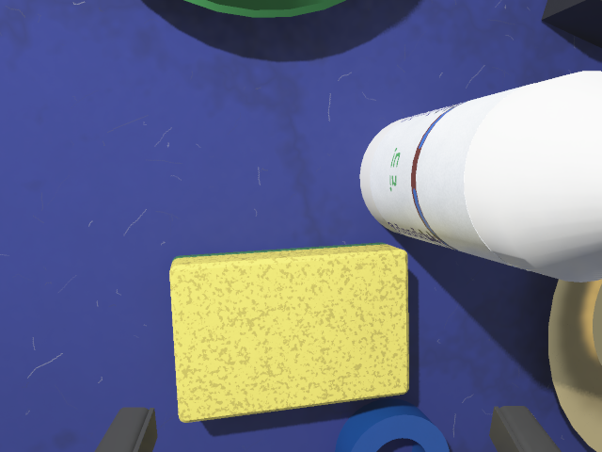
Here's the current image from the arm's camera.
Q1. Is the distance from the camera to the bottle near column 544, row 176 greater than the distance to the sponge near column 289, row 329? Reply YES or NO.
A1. NO

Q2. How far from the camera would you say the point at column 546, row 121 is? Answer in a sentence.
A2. I'd say 132 millimeters.

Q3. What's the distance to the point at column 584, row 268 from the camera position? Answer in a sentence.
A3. Its depth is about 139 millimeters.

